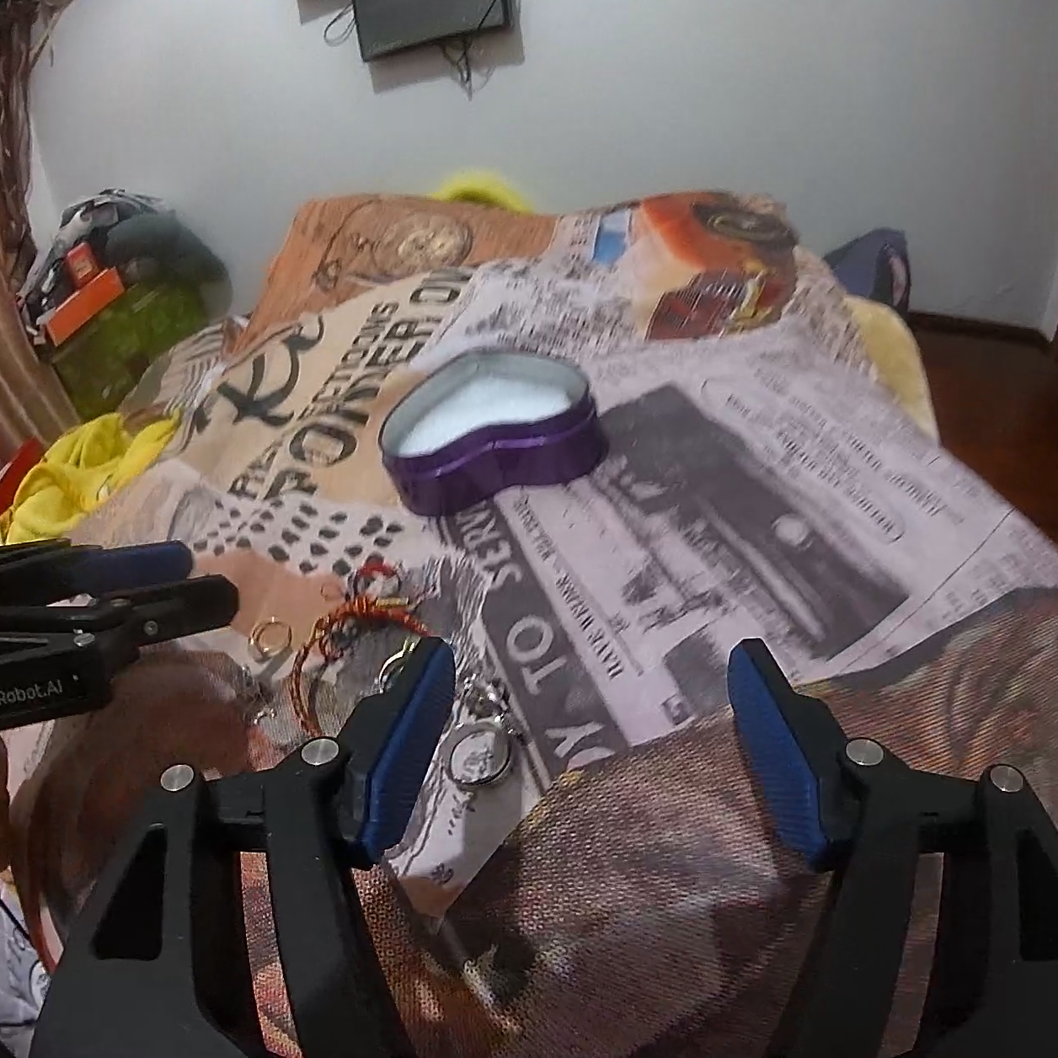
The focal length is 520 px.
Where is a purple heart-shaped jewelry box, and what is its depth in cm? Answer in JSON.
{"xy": [440, 451], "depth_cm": 20.8}
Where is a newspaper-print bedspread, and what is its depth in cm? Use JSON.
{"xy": [763, 493], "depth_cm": 20.2}
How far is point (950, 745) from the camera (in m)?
0.116
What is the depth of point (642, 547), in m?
0.190
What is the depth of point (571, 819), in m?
0.120
